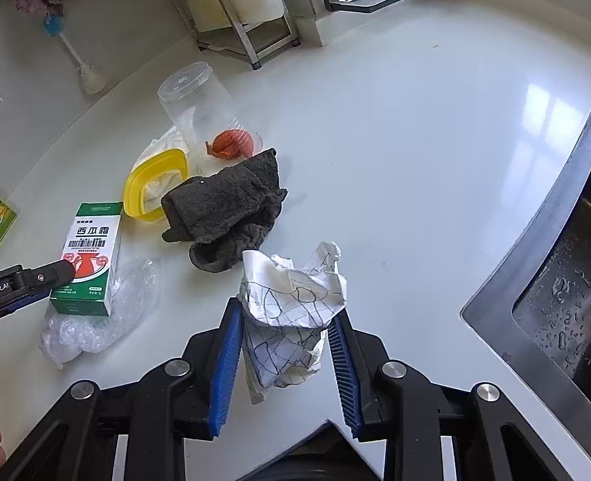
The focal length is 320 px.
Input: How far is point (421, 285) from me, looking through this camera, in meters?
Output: Looks like 0.180 m.
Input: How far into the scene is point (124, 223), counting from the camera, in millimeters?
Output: It's about 294 mm away.
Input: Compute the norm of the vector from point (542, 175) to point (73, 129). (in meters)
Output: That's roughly 0.668 m.
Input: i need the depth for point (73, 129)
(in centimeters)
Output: The depth is 44.7 cm.
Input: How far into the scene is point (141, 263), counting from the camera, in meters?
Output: 0.256 m, roughly.
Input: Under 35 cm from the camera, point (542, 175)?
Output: Yes.
